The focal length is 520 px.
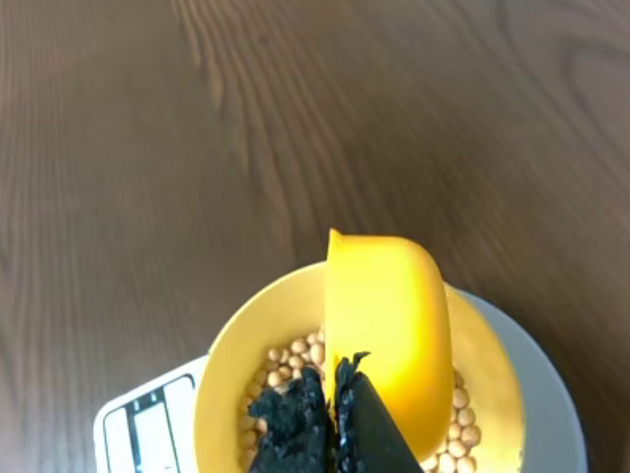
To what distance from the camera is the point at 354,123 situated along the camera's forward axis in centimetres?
37.1

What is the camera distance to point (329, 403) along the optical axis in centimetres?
8.8

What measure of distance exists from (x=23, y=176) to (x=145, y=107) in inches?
4.42

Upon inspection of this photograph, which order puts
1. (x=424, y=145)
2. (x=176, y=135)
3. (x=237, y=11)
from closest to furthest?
(x=424, y=145), (x=176, y=135), (x=237, y=11)

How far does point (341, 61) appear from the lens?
41.0cm

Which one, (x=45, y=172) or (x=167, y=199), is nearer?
(x=167, y=199)

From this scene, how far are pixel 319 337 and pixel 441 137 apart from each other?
0.597 feet

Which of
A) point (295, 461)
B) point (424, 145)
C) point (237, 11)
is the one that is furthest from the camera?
point (237, 11)

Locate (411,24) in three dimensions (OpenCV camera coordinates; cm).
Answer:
(7.9, -17.2, 41.8)

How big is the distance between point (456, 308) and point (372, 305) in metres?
0.086

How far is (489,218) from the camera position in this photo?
0.309 m

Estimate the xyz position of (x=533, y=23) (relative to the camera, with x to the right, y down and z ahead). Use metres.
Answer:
(0.167, -0.163, 0.391)

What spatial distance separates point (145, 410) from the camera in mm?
268

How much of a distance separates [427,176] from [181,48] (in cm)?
26.6

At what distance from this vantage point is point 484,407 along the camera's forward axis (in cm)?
19.7

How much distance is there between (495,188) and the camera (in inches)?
12.58

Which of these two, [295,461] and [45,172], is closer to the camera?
[295,461]

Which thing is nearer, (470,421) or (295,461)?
(295,461)

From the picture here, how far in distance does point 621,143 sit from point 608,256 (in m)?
0.083

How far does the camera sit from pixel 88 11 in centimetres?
53.1

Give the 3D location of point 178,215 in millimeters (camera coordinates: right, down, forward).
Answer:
(-95, -15, 358)

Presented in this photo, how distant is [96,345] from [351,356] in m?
0.251

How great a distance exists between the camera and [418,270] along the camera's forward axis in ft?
0.422
